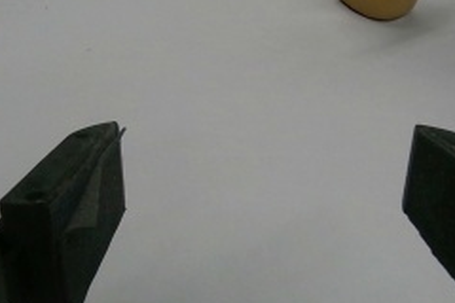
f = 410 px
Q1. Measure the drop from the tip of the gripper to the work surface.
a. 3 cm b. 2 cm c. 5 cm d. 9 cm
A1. d.

